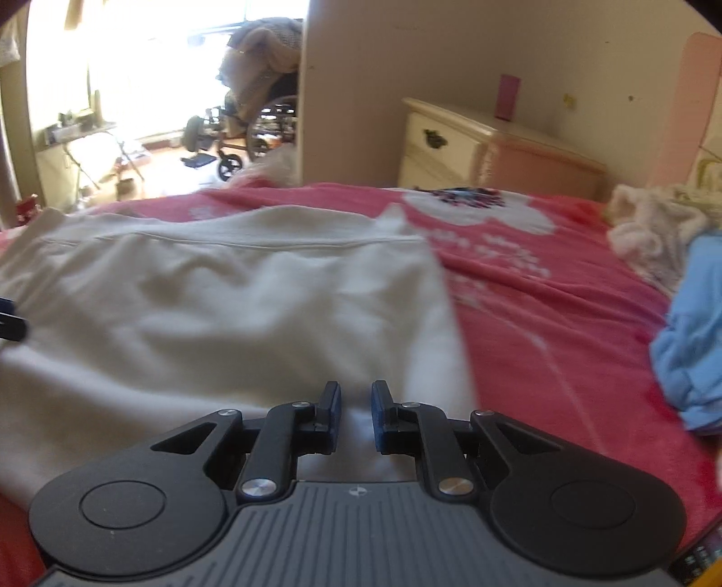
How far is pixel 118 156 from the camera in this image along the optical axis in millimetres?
2051

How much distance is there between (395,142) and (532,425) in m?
1.292

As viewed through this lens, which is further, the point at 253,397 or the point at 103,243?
the point at 103,243

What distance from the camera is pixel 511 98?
86.9 centimetres

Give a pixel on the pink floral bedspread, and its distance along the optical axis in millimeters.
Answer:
(541, 289), 264 millimeters

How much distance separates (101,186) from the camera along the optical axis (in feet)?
5.807

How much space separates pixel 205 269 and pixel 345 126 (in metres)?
1.169

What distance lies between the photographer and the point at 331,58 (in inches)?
39.03

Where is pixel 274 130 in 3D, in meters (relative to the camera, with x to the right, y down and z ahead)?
(-0.540, -1.149, 1.901)

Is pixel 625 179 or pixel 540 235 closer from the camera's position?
pixel 540 235

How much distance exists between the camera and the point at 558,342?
22.6 centimetres

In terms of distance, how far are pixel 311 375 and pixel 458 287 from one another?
149 mm

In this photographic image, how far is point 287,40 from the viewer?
1077 mm

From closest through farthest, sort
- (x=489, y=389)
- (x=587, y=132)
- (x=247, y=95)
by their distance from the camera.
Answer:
(x=489, y=389), (x=587, y=132), (x=247, y=95)

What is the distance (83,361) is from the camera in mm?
144

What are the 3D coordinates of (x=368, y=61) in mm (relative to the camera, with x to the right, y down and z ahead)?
(37, -924, 1012)

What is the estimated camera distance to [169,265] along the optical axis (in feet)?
0.727

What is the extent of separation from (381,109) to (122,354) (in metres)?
1.286
